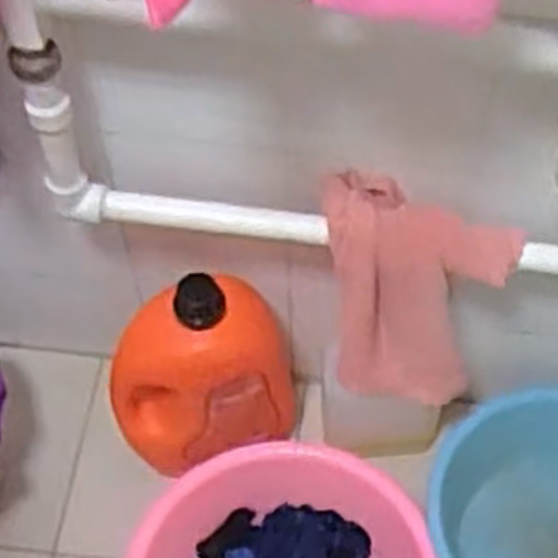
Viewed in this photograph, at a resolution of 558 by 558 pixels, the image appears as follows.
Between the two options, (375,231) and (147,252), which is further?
(147,252)

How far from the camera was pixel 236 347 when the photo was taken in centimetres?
129.6

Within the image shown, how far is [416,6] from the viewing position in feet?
2.512

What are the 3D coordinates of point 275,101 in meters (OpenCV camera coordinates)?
(-0.003, -0.174, 1.089)

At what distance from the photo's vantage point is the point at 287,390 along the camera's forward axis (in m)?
1.399

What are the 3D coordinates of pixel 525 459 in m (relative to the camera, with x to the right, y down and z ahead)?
(0.320, 0.234, 1.393)

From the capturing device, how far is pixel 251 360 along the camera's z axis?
132.2 cm

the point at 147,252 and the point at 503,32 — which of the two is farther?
the point at 147,252

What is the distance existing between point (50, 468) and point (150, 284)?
37.9 centimetres

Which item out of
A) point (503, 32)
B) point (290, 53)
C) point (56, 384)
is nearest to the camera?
point (503, 32)

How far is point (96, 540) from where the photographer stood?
1.478 m

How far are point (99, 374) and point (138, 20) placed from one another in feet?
2.473

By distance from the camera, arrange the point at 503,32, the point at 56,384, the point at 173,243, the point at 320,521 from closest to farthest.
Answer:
1. the point at 503,32
2. the point at 173,243
3. the point at 320,521
4. the point at 56,384

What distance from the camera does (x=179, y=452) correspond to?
1.400m

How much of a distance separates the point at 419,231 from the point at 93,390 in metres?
0.610

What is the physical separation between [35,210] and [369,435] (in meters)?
0.572

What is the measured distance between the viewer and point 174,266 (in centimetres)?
134.1

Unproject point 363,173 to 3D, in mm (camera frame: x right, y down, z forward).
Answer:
(93, -115, 1199)

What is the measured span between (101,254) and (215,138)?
9.60 inches

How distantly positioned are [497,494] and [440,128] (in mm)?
543

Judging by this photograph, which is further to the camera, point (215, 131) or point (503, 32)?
point (215, 131)

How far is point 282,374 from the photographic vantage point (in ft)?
4.503

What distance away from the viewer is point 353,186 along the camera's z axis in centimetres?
120.5
